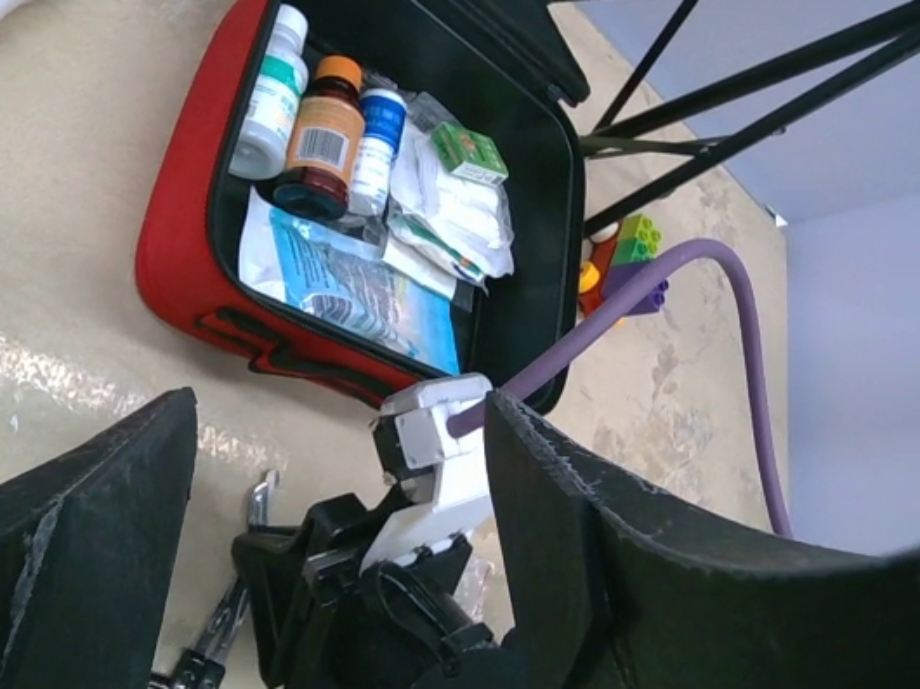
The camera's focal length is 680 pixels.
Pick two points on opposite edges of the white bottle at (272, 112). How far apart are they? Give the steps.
True size ≈ 10.4 cm
Edge pixels: (252, 179), (303, 15)
Apparent size = √((303 − 252)² + (179 − 15)²) = 172 px
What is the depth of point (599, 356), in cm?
60.0
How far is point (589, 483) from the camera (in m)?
0.094
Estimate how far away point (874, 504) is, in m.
0.744
